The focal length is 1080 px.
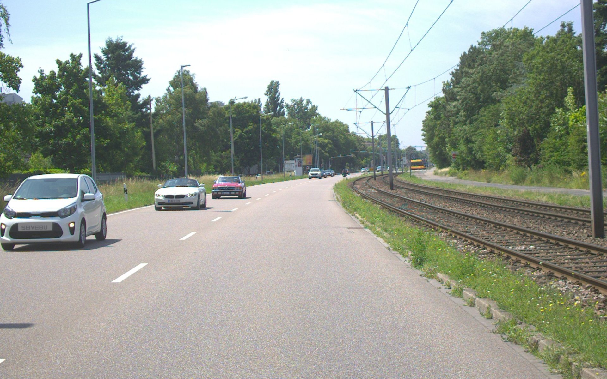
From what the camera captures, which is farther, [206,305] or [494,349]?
[206,305]

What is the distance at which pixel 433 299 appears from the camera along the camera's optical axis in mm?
12294

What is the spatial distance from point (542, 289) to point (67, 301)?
5.29 metres

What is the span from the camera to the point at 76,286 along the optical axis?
45.3 feet

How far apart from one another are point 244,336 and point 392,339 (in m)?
1.31

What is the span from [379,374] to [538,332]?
173cm

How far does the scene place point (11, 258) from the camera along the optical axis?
1827cm

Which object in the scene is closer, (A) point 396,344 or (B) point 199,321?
(A) point 396,344

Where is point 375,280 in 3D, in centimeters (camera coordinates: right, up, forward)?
(98, -125, 1435)

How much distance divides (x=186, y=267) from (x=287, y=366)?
8349 millimetres

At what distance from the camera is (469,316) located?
35.7ft

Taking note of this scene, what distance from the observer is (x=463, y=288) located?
12.9 metres

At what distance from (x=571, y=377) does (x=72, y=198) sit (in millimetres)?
15876

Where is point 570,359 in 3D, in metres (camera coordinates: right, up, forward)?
(1.99, -1.28, 8.02)

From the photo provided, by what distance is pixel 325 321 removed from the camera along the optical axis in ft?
34.8

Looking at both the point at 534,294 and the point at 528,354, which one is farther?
the point at 534,294

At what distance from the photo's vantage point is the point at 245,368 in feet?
26.7

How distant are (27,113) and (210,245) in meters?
30.3

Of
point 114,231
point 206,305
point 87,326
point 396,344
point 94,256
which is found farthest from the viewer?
point 114,231

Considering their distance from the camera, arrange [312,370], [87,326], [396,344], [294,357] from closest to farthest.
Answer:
[312,370]
[294,357]
[396,344]
[87,326]

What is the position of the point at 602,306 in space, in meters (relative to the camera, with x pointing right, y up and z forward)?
(3.12, -1.25, 11.24)

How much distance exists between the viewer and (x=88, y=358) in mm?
8569

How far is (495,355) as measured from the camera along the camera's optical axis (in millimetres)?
8646
